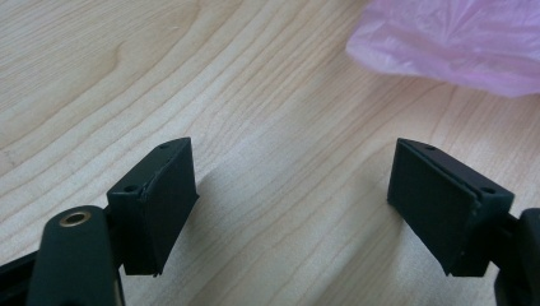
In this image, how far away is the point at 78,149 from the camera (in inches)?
4.39

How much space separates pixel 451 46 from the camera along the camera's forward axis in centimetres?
12.6

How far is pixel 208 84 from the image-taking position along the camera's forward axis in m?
0.127

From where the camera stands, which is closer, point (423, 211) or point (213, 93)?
point (423, 211)

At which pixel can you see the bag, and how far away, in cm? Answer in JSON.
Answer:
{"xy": [456, 41], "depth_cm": 12.7}

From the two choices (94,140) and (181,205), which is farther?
(94,140)

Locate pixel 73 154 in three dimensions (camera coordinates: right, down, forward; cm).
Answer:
(-7.9, 0.1, 11.1)

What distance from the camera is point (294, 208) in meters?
0.101

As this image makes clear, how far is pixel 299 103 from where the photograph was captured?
12.3 cm

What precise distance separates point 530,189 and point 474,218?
0.069m

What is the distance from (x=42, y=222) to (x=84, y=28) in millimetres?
103

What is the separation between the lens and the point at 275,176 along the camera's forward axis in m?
0.107

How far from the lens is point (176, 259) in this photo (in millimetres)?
93

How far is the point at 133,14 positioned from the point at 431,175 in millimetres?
162

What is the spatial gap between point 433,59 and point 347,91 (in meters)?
0.041

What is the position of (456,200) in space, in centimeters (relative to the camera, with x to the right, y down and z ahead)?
(4.4, 1.1, 6.5)

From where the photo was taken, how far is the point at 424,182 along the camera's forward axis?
0.075 metres

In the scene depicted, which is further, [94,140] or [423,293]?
[94,140]
